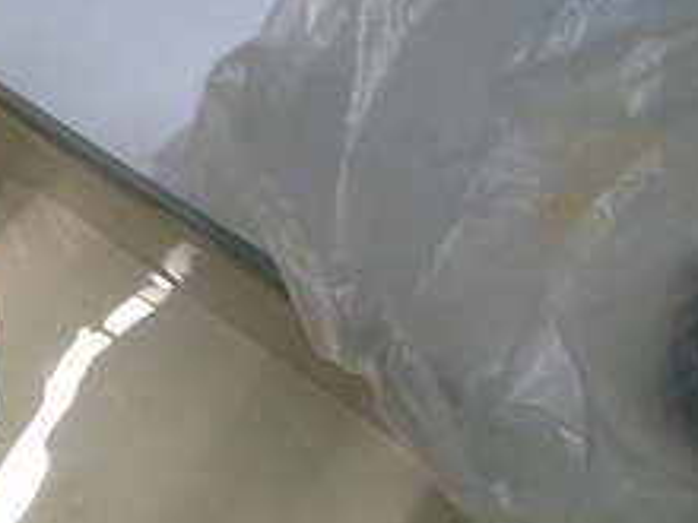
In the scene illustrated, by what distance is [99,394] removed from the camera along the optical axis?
0.254 metres

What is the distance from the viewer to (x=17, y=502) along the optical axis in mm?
241

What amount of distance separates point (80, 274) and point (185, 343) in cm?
5.4

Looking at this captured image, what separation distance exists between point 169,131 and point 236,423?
13.0 centimetres

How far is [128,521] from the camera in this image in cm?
24.0

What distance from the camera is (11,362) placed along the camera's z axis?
25.8 centimetres

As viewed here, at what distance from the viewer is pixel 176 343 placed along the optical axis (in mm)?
261

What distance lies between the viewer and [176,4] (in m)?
0.316

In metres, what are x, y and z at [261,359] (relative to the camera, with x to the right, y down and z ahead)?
(-0.034, 0.038, 0.260)

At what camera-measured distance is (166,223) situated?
0.204 metres

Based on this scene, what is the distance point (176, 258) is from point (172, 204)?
0.053 m

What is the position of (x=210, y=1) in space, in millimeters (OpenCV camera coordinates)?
(-65, -121, 316)

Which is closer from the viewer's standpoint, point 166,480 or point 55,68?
point 166,480

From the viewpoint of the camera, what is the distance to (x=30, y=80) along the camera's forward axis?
11.97 inches

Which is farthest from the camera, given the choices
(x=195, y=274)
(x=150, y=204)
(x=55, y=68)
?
(x=55, y=68)

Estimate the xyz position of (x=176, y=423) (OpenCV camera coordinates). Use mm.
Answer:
(-65, 61, 252)

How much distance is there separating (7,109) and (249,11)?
141mm

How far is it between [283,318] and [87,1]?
201 mm

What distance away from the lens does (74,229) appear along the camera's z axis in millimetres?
276

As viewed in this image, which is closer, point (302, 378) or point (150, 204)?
point (150, 204)

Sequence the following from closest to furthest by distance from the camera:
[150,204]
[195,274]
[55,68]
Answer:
1. [150,204]
2. [195,274]
3. [55,68]

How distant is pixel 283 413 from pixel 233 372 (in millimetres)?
25

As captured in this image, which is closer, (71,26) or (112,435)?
(112,435)
